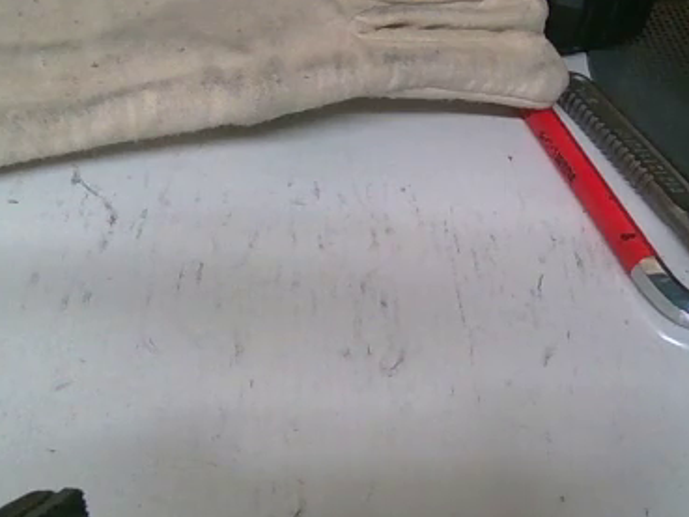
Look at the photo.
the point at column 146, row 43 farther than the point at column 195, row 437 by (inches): 2.6
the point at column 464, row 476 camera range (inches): 7.1
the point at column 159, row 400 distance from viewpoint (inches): 7.3
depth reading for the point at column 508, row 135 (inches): 10.8
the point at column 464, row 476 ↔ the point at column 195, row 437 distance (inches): 2.6
